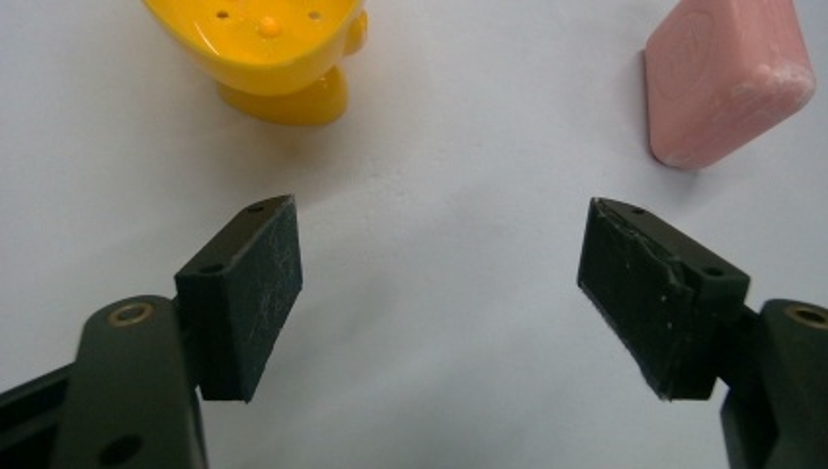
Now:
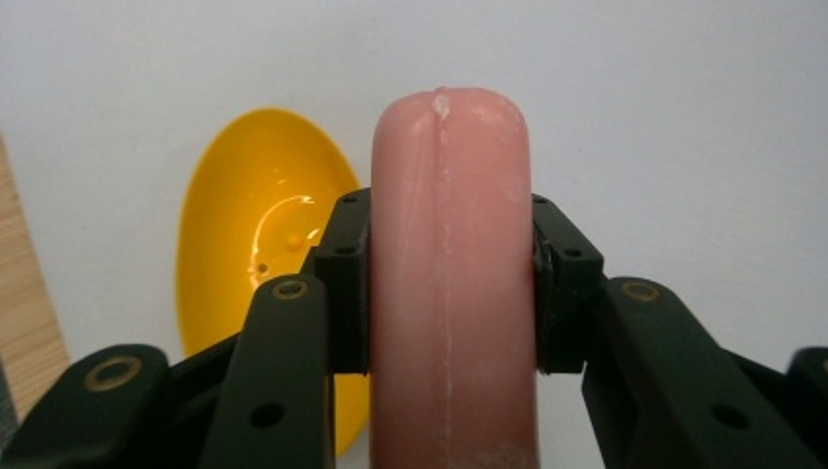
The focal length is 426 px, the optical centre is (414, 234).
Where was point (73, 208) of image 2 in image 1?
out of view
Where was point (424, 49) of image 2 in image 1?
out of view
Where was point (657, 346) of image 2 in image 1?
on the gripper
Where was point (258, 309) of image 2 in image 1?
on the gripper
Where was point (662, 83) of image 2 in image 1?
out of view
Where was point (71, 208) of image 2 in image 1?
out of view
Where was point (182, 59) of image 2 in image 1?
out of view
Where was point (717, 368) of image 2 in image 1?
on the gripper
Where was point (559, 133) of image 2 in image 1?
out of view
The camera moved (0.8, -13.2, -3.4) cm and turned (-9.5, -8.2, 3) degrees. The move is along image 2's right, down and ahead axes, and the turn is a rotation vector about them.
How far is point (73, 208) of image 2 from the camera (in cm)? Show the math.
Match in image 1: out of view, so can't triangulate
Estimated depth ≈ 20.7 cm
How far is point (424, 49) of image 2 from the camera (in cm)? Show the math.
Match in image 1: out of view, so can't triangulate
Estimated depth ≈ 23.3 cm
